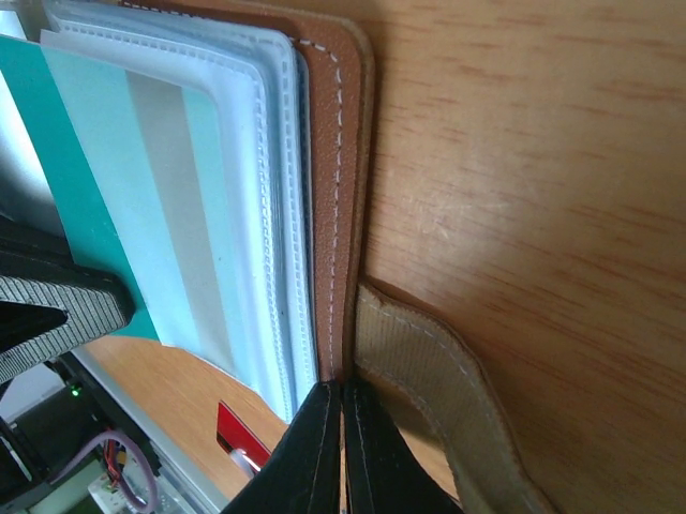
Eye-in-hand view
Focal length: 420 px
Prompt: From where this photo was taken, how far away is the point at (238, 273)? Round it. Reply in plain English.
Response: The camera is 9 cm from the point at (238, 273).

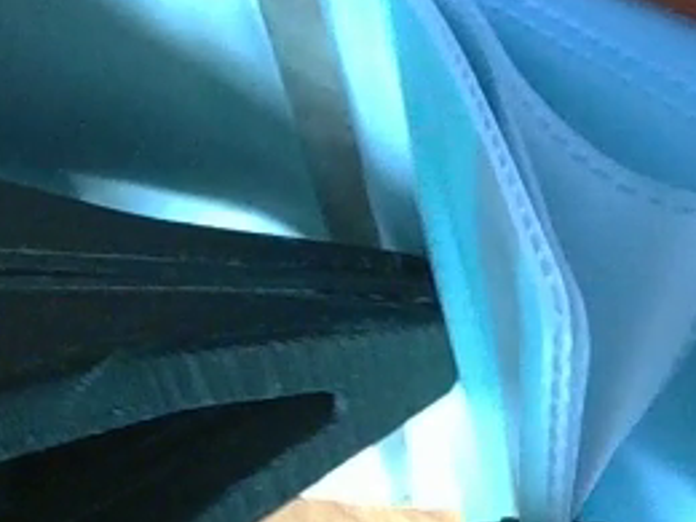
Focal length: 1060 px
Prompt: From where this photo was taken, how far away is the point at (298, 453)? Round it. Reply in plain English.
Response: The camera is 12 cm from the point at (298, 453).

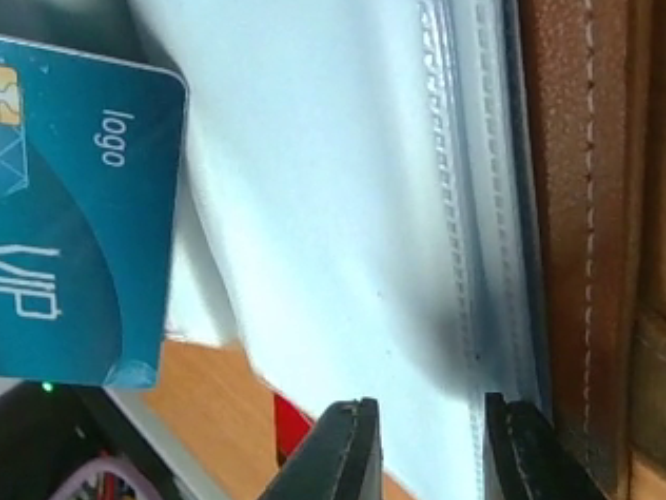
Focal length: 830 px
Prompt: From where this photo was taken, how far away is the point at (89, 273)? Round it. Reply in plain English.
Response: The camera is 15 cm from the point at (89, 273).

